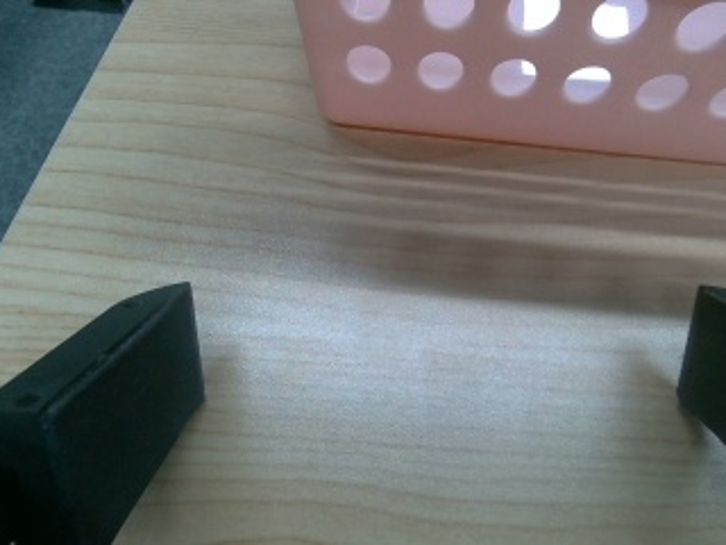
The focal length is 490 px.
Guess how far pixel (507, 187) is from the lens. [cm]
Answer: 15.9
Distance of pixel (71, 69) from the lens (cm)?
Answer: 108.6
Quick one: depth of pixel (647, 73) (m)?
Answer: 0.137
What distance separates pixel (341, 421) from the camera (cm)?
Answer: 12.6
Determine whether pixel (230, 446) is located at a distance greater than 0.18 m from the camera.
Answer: no
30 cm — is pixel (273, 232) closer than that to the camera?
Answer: yes
